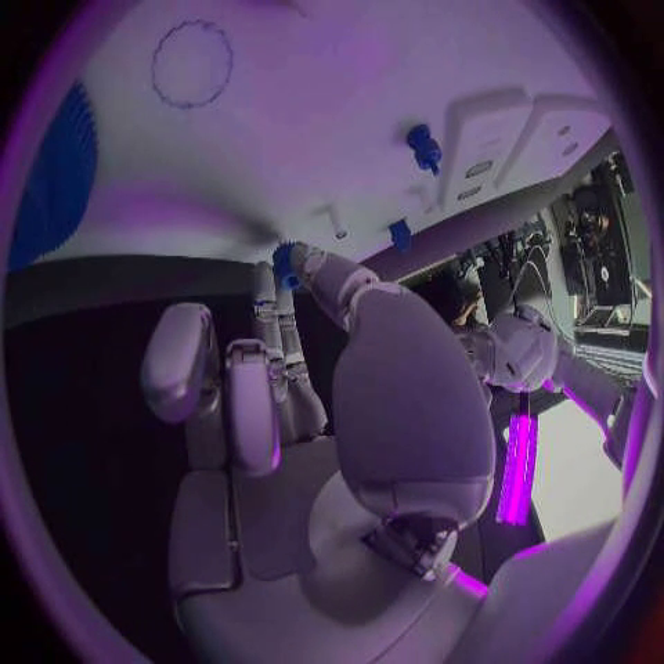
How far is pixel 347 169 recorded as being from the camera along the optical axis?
92 millimetres

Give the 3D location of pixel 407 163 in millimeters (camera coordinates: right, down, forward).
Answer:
(53, -88, 97)

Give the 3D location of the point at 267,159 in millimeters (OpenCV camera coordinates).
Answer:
(-27, -63, 69)

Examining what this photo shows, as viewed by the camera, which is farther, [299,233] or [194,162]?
[299,233]

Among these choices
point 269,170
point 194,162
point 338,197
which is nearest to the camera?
point 194,162

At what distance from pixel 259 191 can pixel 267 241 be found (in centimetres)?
4.9

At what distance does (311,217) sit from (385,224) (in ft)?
0.30

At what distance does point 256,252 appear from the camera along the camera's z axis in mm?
139

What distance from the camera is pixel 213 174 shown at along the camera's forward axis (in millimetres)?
63

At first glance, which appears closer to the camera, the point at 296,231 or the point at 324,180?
the point at 324,180

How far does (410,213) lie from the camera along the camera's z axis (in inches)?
6.56

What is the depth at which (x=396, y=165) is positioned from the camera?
3.83 inches

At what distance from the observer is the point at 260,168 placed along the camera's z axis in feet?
0.23

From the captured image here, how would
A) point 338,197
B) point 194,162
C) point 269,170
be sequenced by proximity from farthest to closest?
point 338,197
point 269,170
point 194,162

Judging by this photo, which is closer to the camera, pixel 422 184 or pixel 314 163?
pixel 314 163

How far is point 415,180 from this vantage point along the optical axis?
116 millimetres

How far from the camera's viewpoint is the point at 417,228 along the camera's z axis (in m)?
0.21

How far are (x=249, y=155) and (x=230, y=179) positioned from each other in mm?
14

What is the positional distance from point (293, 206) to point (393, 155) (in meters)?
0.07

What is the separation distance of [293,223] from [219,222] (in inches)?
2.07

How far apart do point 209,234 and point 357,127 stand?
0.314ft

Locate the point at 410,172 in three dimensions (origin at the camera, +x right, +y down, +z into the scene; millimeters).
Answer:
(59, -90, 106)

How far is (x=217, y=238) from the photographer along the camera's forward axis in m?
0.10
